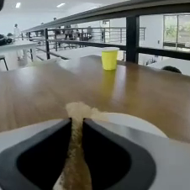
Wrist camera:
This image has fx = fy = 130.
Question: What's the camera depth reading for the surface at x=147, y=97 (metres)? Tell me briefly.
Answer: Depth: 0.294 metres.

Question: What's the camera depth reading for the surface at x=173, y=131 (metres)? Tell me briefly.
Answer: Depth: 0.195 metres.

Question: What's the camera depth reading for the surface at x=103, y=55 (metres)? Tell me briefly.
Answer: Depth: 0.446 metres.

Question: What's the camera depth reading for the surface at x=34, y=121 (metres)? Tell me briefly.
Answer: Depth: 0.219 metres.

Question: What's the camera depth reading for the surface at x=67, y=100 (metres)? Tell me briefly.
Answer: Depth: 0.288 metres.

